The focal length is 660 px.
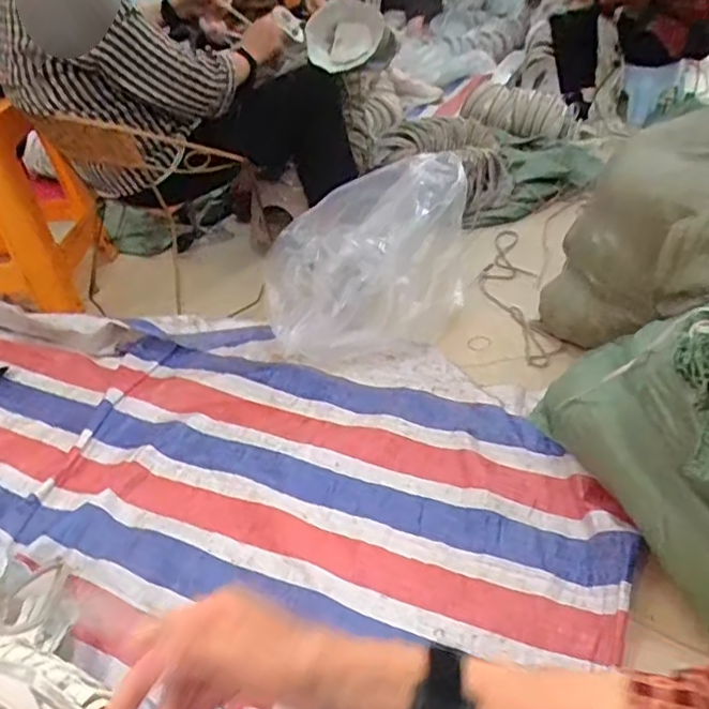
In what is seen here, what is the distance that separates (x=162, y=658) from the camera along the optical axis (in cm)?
36.6

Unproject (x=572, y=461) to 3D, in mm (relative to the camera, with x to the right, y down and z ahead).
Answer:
(365, 179, 1108)

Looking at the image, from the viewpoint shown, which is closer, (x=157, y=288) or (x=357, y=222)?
(x=357, y=222)

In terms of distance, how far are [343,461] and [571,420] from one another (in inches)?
15.41

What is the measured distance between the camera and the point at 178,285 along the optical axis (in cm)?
171.7

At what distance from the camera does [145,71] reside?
3.962ft

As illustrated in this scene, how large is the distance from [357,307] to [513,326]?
14.88 inches

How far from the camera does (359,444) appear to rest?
3.932 ft

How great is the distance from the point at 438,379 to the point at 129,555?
64.8cm

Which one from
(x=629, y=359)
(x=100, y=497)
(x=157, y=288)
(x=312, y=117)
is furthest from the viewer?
(x=157, y=288)

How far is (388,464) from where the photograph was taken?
45.83 inches

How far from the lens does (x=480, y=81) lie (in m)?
1.924

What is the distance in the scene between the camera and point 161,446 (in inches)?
48.72

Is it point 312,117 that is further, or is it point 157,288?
point 157,288

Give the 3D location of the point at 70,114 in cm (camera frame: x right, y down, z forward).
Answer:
(-53.0, -44.8, 123.2)

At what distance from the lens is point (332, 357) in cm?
135.5

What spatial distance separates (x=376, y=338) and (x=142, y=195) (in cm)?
56.8

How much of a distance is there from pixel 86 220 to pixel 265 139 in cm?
54.8

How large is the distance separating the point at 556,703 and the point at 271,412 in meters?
0.978

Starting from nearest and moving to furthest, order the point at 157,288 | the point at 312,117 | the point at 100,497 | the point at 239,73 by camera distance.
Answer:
the point at 100,497 < the point at 239,73 < the point at 312,117 < the point at 157,288

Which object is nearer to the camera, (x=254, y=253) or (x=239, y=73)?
(x=239, y=73)

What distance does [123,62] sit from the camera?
119.2 centimetres

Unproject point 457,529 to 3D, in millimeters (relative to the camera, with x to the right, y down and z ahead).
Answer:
(163, 276, 1044)
